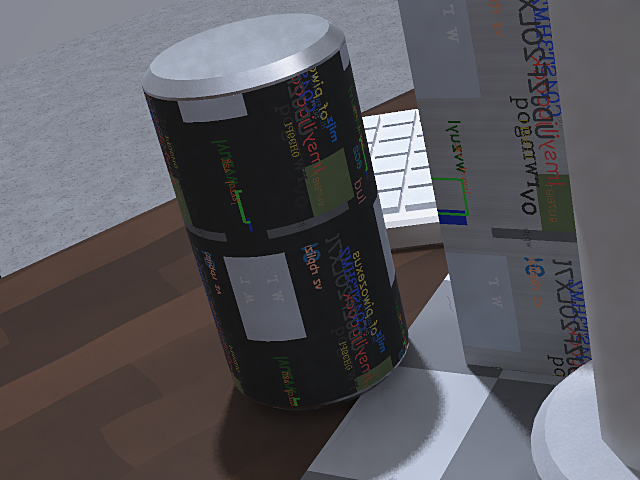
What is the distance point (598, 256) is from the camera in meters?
0.235

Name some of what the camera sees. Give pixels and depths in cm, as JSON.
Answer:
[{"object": "can", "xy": [281, 207], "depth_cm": 32.8}]

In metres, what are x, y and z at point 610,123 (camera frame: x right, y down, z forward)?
(0.058, -0.023, 0.215)

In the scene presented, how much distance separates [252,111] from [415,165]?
0.621 feet

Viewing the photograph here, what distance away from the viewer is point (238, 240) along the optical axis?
0.335m

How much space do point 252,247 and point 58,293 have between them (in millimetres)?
189

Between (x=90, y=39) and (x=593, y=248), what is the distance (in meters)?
4.698

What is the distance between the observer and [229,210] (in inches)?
13.00

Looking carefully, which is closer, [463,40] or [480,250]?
[463,40]

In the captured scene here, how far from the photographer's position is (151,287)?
0.479m

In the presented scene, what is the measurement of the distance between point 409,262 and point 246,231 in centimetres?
13.1

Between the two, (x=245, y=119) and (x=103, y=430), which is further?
(x=103, y=430)

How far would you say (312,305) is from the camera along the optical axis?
34.4cm

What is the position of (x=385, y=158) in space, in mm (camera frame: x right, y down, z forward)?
(31, -39, 506)

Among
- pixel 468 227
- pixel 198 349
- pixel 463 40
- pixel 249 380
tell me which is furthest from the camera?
pixel 198 349

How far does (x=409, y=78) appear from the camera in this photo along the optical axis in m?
3.370

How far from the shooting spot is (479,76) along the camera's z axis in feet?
1.022

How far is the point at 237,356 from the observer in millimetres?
365
